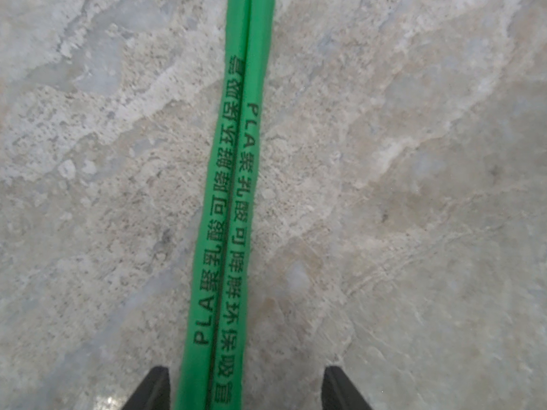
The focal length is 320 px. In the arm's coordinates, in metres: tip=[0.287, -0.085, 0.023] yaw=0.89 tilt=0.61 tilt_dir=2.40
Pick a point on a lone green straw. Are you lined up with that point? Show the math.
Lone green straw: at (233, 204)
Going straight down, the gripper lands at: (248, 368)
Error right in the image ≈ -0.005 m
Error up in the image ≈ 0.049 m
Image right, in the arm's axes = (cos(yaw), sin(yaw)) = (cos(0.89), sin(0.89)) = (0.629, 0.777)
Image up, in the arm's axes = (-sin(yaw), cos(yaw)) = (-0.777, 0.629)
Move = error right * image right + error up * image up = -0.005 * (0.629, 0.777) + 0.049 * (-0.777, 0.629) = (-0.041, 0.027) m
Target = tip + move = (0.287, -0.085) + (-0.041, 0.027) = (0.246, -0.058) m
Distance to move = sqrt((-0.041)^2 + 0.027^2) = 0.049 m
Lined up (within 0.02 m)? 0.049 >= 0.02, so no
